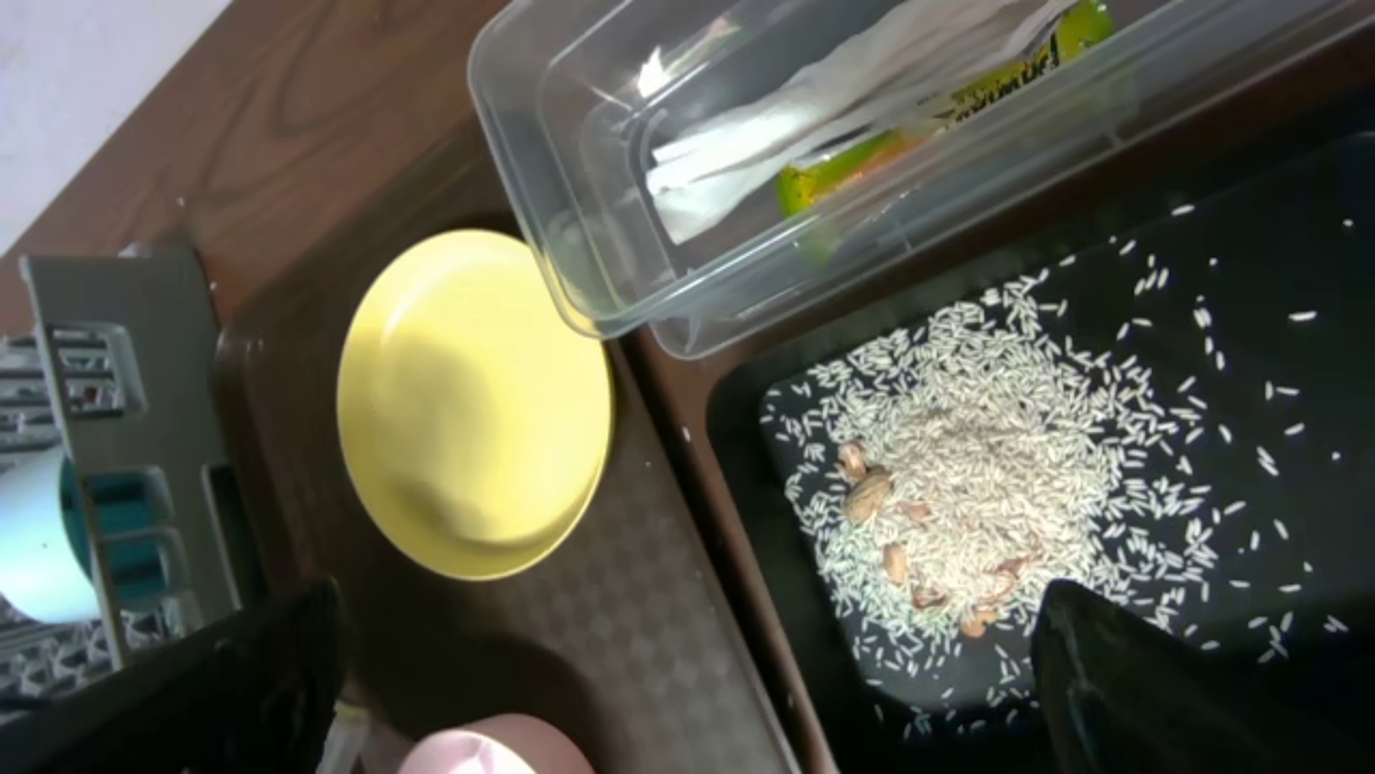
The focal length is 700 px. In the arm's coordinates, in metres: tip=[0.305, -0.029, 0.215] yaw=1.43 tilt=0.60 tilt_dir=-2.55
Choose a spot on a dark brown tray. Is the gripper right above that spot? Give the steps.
Dark brown tray: pixel (594, 643)
Where the gripper would land: (899, 469)
Offset right in the image ≈ -0.152 m
Offset up in the image ≈ -0.098 m
Image right, in the arm's axes = (cos(yaw), sin(yaw)) = (cos(1.43), sin(1.43)) = (0.140, 0.990)
Image up, in the arm's axes = (-sin(yaw), cos(yaw)) = (-0.990, 0.140)
Move = offset right · image right + offset up · image up = -0.152 · (0.140, 0.990) + (-0.098) · (-0.990, 0.140) = (0.076, -0.164) m
Target = tip + move = (0.305, -0.029) + (0.076, -0.164) = (0.381, -0.193) m
Length of the move = √(0.076² + (-0.164)²) = 0.181 m
Lined up (within 0.02 m)? 0.181 ≥ 0.02, so no
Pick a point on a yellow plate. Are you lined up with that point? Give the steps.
Yellow plate: pixel (475, 383)
Where the gripper would land: (899, 469)
Offset right in the image ≈ -0.225 m
Offset up in the image ≈ 0.036 m
Image right, in the arm's axes = (cos(yaw), sin(yaw)) = (cos(1.43), sin(1.43)) = (0.140, 0.990)
Image up, in the arm's axes = (-sin(yaw), cos(yaw)) = (-0.990, 0.140)
Move = offset right · image right + offset up · image up = -0.225 · (0.140, 0.990) + 0.036 · (-0.990, 0.140) = (-0.067, -0.218) m
Target = tip + move = (0.305, -0.029) + (-0.067, -0.218) = (0.238, -0.247) m
Length of the move = √((-0.067)² + (-0.218)²) = 0.228 m
Lined up (within 0.02 m)? 0.228 ≥ 0.02, so no
